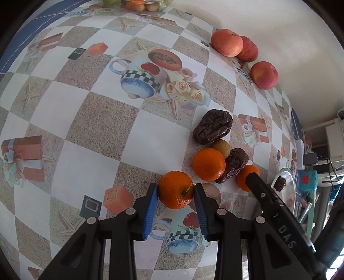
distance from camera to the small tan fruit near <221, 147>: 14.7 centimeters
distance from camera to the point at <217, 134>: 14.3 centimeters
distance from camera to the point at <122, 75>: 13.4 centimeters
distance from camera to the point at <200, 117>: 16.8 centimeters
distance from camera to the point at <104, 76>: 12.5 centimeters
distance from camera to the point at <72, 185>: 9.9 centimeters
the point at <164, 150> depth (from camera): 14.4 centimeters
